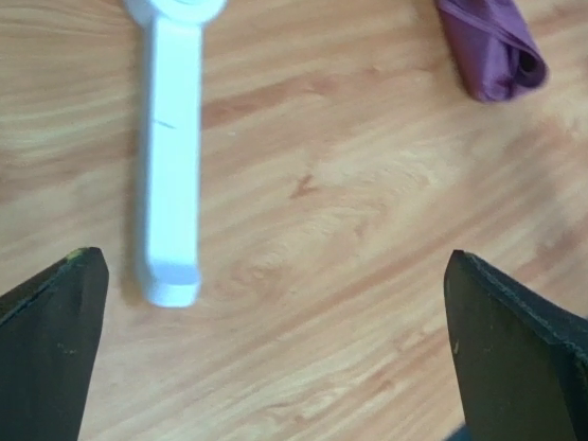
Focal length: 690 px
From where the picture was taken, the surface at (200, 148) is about 41.1 centimetres away.
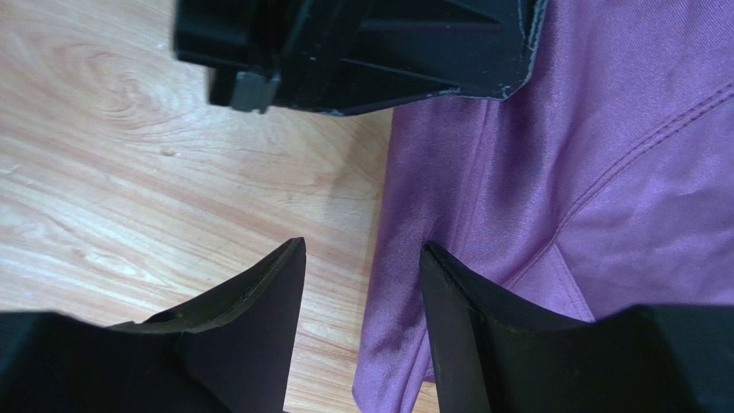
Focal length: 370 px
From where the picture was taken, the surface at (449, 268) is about 10.8 centimetres away.
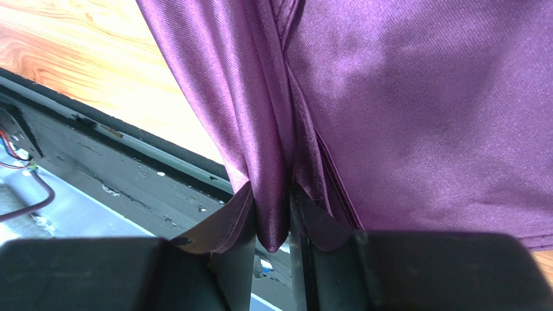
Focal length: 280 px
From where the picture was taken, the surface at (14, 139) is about 34.2 centimetres away.
